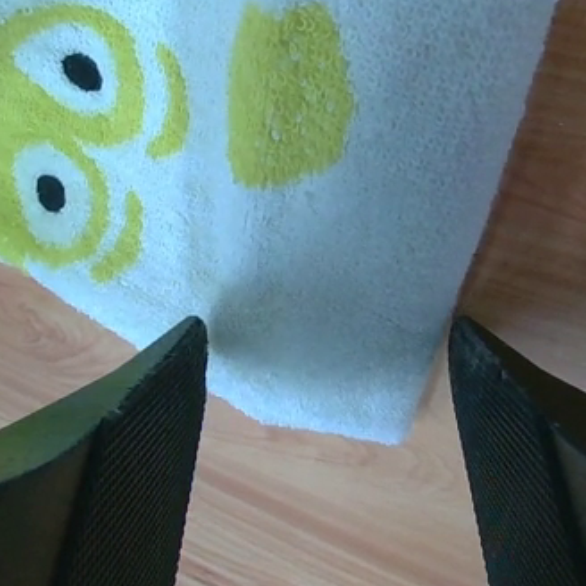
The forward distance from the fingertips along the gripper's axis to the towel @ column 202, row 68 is 0.025 m.
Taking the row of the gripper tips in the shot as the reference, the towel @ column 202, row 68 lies above it.
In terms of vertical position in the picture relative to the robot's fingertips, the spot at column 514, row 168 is further up.
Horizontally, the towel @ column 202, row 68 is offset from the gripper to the left.
